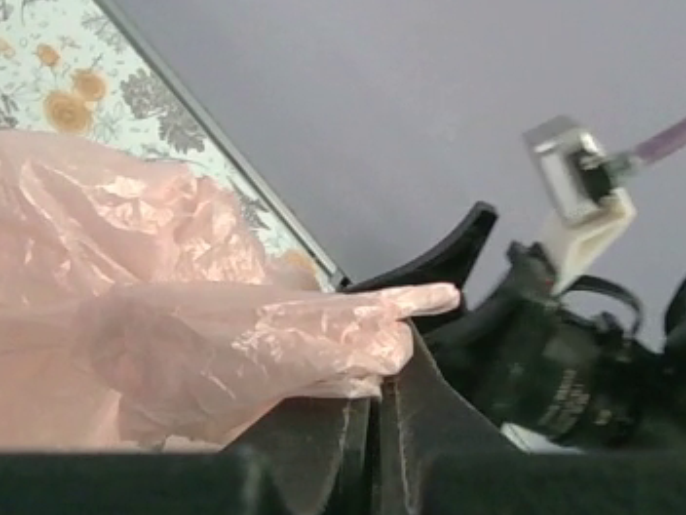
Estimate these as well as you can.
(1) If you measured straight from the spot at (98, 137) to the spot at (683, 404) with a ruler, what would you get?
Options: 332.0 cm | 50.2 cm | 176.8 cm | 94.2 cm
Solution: 50.2 cm
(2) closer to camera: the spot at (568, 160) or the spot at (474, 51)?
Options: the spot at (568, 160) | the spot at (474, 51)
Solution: the spot at (568, 160)
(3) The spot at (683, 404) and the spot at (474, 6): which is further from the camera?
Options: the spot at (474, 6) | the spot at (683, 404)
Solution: the spot at (474, 6)
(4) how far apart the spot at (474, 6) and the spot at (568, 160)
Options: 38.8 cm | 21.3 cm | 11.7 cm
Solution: 38.8 cm
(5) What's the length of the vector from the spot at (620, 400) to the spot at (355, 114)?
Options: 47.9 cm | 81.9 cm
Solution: 47.9 cm
